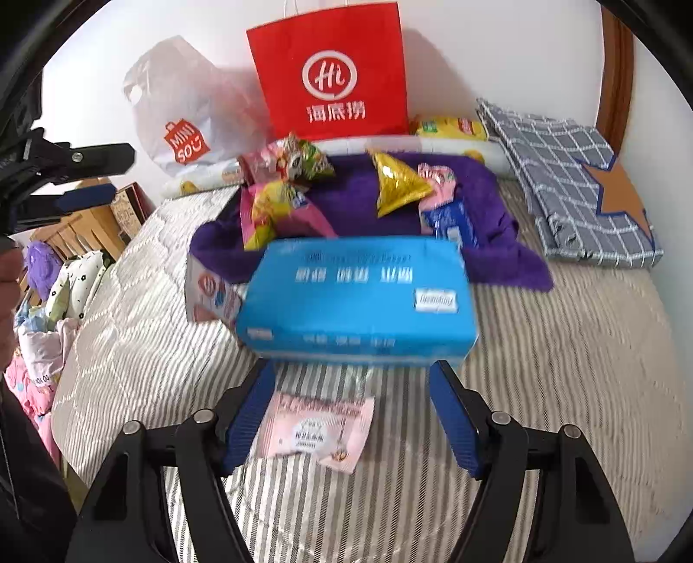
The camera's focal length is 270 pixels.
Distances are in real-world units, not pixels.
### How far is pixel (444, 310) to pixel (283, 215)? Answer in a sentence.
The distance from pixel (444, 310) to pixel (283, 215) is 17.6 cm.

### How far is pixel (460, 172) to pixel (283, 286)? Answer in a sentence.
The distance from pixel (460, 172) to pixel (283, 286) is 28.9 cm.

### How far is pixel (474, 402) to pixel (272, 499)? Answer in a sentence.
The distance from pixel (474, 402) to pixel (272, 499) is 15.7 cm.

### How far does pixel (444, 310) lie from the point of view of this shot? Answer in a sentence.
The depth of pixel (444, 310) is 15.2 cm.

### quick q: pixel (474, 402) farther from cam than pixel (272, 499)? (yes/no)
No.

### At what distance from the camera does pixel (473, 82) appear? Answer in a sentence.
Pixel (473, 82) appears at a camera distance of 34.2 cm.

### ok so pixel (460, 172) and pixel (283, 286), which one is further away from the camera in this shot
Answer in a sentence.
Of the two, pixel (460, 172) and pixel (283, 286), the farther is pixel (460, 172).

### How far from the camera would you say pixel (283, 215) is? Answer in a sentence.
The camera sees pixel (283, 215) at a depth of 24.7 cm.

